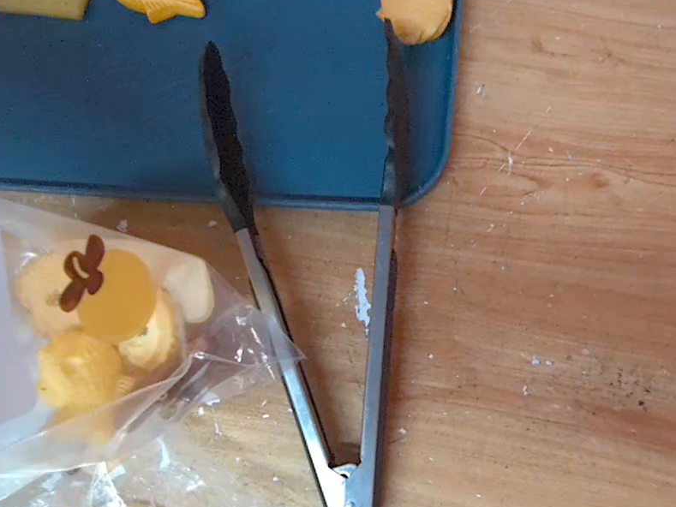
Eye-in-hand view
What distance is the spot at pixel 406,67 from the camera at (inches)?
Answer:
13.0 in
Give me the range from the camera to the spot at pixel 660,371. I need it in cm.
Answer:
25.7 cm
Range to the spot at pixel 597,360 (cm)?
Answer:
26.4 cm
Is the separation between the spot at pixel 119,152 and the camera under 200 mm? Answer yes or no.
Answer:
No
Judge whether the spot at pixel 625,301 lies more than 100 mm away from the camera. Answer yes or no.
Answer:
Yes
